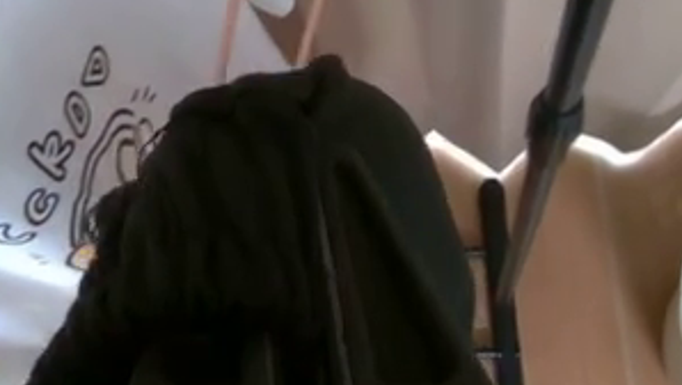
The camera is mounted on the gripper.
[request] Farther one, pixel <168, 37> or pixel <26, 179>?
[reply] pixel <168, 37>
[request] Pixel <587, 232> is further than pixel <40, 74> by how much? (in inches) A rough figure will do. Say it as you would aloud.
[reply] thirty-two inches
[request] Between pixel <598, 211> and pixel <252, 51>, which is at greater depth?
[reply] pixel <598, 211>
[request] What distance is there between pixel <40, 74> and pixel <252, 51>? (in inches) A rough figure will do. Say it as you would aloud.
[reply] ten inches
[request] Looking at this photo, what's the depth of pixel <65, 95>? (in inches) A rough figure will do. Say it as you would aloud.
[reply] nineteen inches
